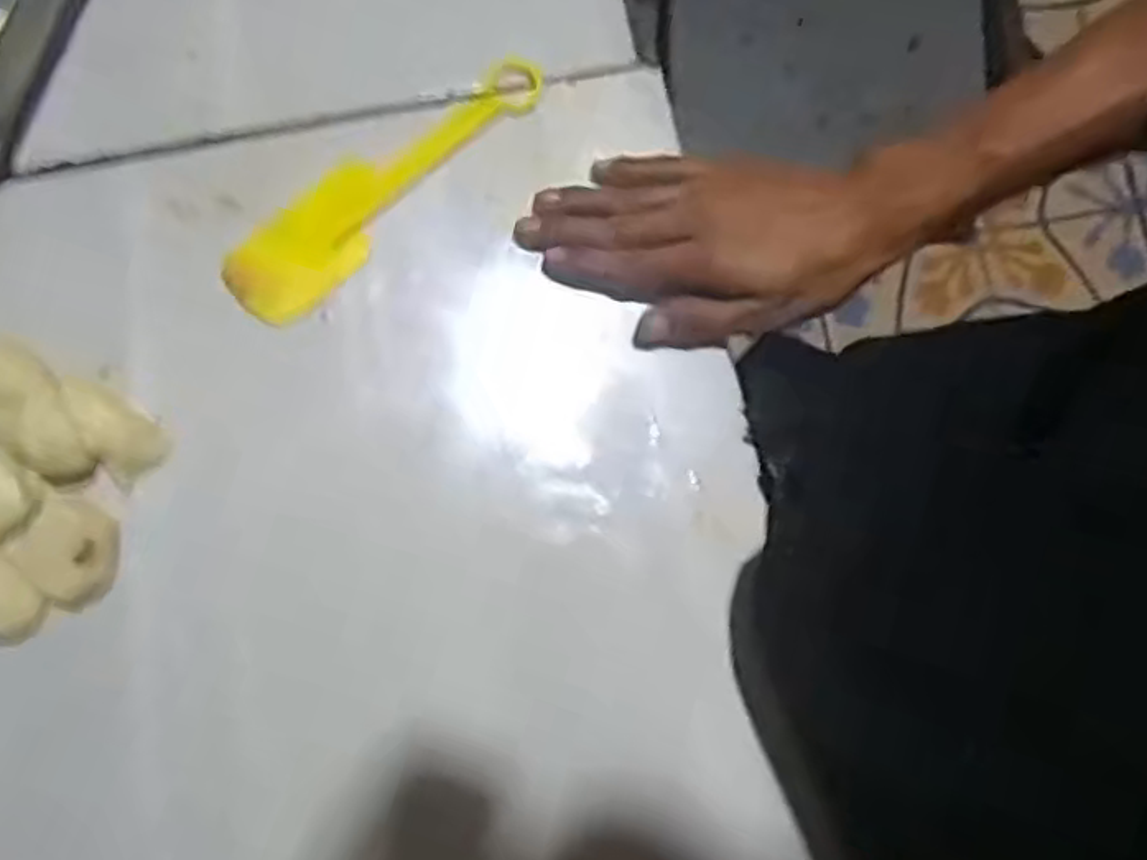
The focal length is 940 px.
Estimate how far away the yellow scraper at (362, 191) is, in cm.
48.0
